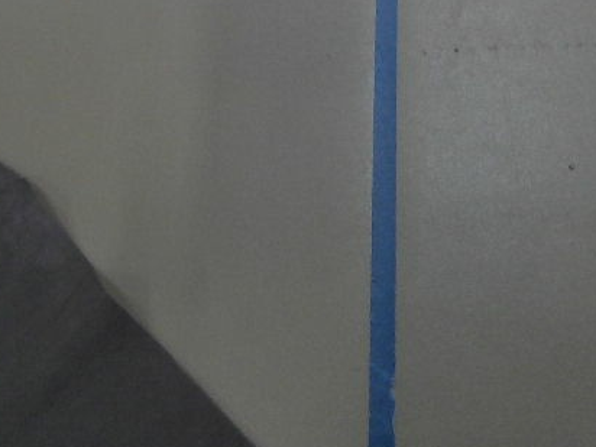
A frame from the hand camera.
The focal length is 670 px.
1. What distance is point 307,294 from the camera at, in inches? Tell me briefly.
Looking through the camera, point 307,294 is about 11.1 inches away.
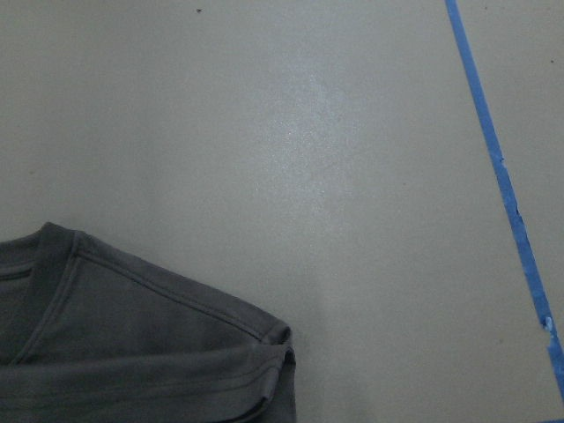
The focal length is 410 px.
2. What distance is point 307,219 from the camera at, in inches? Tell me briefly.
Looking through the camera, point 307,219 is about 10.8 inches away.
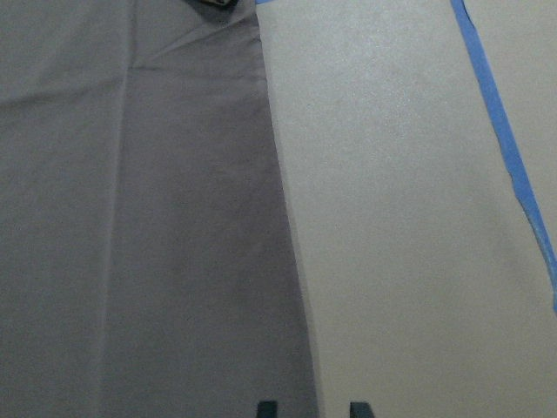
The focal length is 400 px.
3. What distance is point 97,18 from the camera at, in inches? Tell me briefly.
Looking through the camera, point 97,18 is about 13.2 inches away.
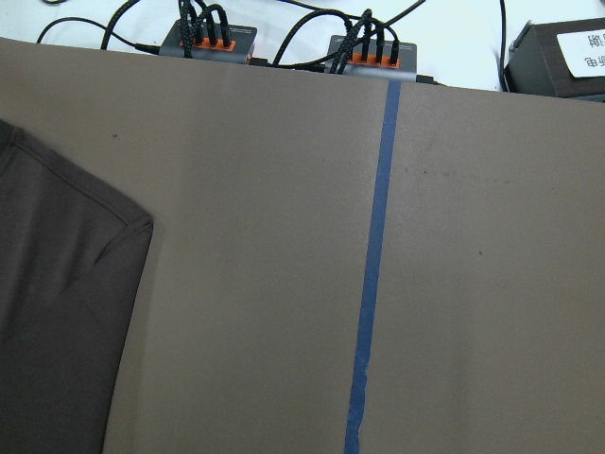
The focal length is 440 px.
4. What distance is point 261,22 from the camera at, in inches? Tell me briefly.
Looking through the camera, point 261,22 is about 19.6 inches away.
